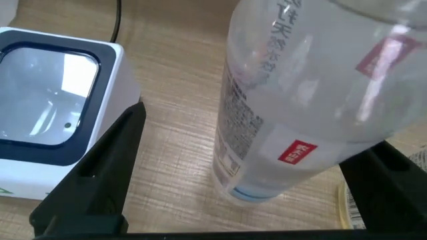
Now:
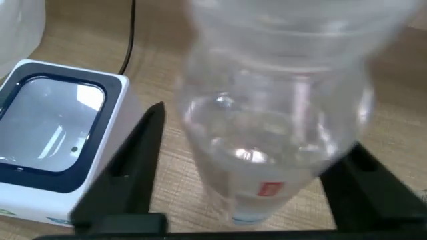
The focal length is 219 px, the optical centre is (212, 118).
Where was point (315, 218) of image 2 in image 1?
[314, 183]
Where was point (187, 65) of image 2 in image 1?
[179, 37]
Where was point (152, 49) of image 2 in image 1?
[141, 20]
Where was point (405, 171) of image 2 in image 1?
[396, 137]
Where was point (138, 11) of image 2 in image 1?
out of view
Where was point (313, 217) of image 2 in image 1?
[312, 183]
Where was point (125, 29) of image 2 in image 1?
[110, 0]
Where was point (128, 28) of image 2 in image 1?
out of view
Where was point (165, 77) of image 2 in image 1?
[158, 50]
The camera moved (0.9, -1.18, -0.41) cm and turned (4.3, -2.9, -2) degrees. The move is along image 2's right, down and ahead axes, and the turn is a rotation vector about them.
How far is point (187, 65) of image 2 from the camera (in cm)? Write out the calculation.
Match in image 1: (179, 37)
Lens distortion: small
With the camera's turn undone = (179, 37) rotated by (-4.3, 2.9, 2) degrees = (193, 55)
Disparity in y = 55 - 65 = -10 px
Pixels from centre = 55 - 118 = -63 px
Depth = (focal length × move down - pixels from centre × move ahead) / disparity = (219 × (-1.18) - (-63) × (-0.41)) / (-10) = (-258.42 - 25.83) / (-10) = -284.25 / (-10) = 28.4 cm
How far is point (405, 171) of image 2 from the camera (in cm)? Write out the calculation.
Match in image 1: (396, 137)
Lens distortion: small
With the camera's turn undone = (396, 137) rotated by (-4.3, 2.9, 2) degrees = (417, 162)
Disparity in x = 417 - 405 = 12 px
Pixels from centre = 417 - 212 = 205 px
Depth = (focal length × move right - pixels from centre × move ahead) / disparity = (219 × 0.9 - 205 × (-0.41)) / 12 = (197.1 - (-84.05)) / 12 = 281.15 / 12 = 23.4 cm
